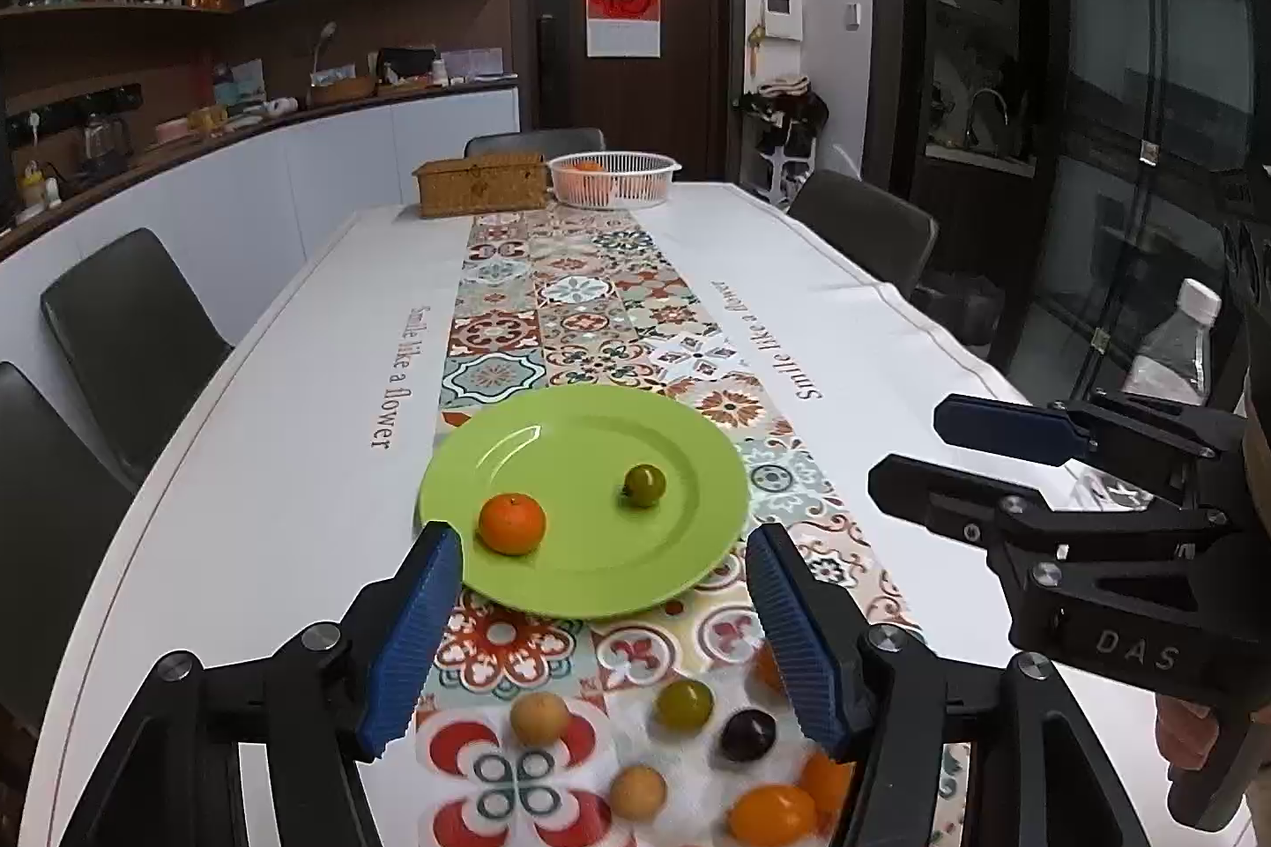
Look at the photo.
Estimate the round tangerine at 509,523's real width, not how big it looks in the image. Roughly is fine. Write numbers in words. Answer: Four centimetres
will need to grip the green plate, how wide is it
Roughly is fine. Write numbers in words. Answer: Twenty-two centimetres
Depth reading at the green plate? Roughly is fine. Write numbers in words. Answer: Forty-one centimetres
